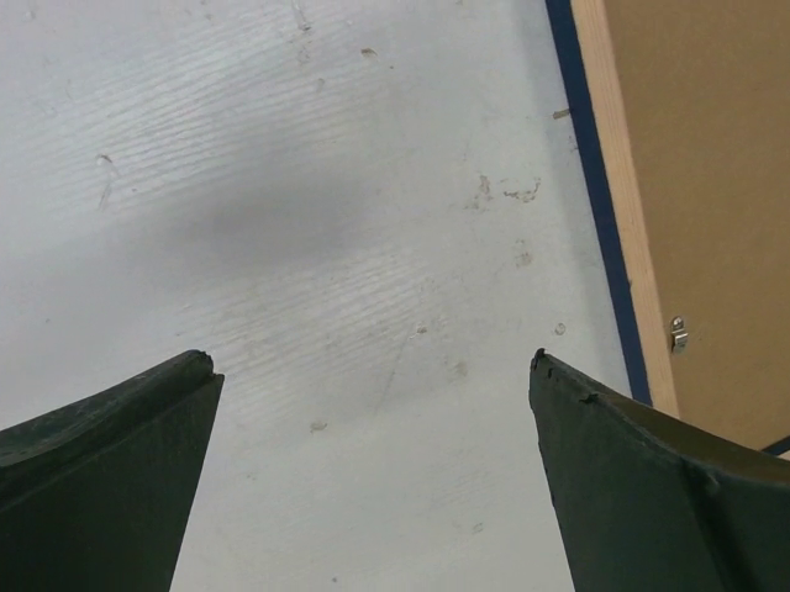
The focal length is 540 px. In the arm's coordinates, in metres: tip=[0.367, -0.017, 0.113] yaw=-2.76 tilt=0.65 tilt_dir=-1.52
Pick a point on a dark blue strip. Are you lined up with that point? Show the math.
Dark blue strip: at (563, 27)
Where the gripper would land, going straight down: (325, 278)
Error right in the picture: about 0.109 m
Error up in the picture: about 0.111 m
Picture right, in the arm's axes = (cos(yaw), sin(yaw)) = (cos(-2.76), sin(-2.76)) = (-0.928, -0.372)
Picture up, in the arm's axes = (-sin(yaw), cos(yaw)) = (0.372, -0.928)
Move = error right * picture right + error up * picture up = 0.109 * (-0.928, -0.372) + 0.111 * (0.372, -0.928) = (-0.060, -0.144) m
Goal = tip + move = (0.367, -0.017) + (-0.060, -0.144) = (0.307, -0.161) m
Length of the move = sqrt((-0.060)^2 + (-0.144)^2) = 0.156 m
Lined up (within 0.02 m)? 0.156 >= 0.02, so no
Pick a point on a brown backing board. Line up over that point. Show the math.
Brown backing board: at (752, 93)
Where the gripper would land, going straight down: (325, 278)
Error right in the picture: about 0.215 m
Error up in the picture: about 0.086 m
Picture right, in the arm's axes = (cos(yaw), sin(yaw)) = (cos(-2.76), sin(-2.76)) = (-0.928, -0.372)
Picture up, in the arm's axes = (-sin(yaw), cos(yaw)) = (0.372, -0.928)
Move = error right * picture right + error up * picture up = 0.215 * (-0.928, -0.372) + 0.086 * (0.372, -0.928) = (-0.168, -0.160) m
Goal = tip + move = (0.367, -0.017) + (-0.168, -0.160) = (0.199, -0.177) m
Length of the move = sqrt((-0.168)^2 + (-0.160)^2) = 0.232 m
Lined up to begin with (within 0.02 m)? 0.232 >= 0.02, so no
